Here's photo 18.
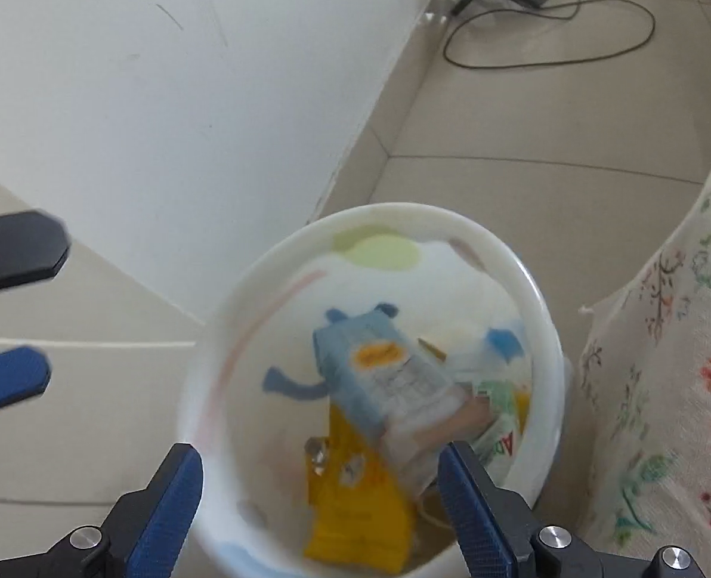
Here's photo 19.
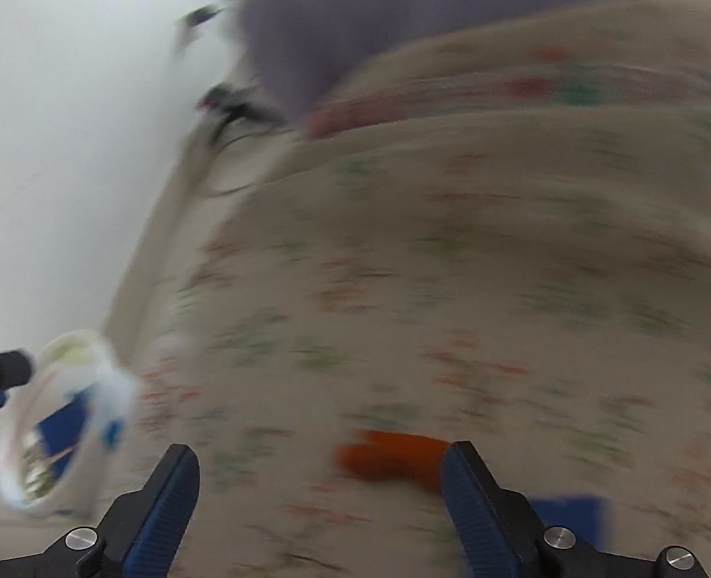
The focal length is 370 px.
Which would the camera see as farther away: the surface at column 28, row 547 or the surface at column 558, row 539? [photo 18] the surface at column 28, row 547
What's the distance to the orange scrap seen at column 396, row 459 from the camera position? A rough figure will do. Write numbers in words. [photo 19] one hundred seventy-three millimetres
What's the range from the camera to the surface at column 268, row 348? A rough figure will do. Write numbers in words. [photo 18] two hundred thirty-seven millimetres
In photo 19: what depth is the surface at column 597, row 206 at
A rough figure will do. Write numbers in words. one hundred eighty-three millimetres
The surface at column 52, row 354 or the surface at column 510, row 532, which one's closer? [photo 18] the surface at column 510, row 532
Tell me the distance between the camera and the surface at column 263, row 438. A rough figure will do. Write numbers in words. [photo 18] two hundred fifteen millimetres
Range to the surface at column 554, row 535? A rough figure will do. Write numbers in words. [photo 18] sixty-six millimetres
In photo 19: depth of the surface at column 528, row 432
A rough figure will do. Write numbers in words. one hundred sixty-nine millimetres
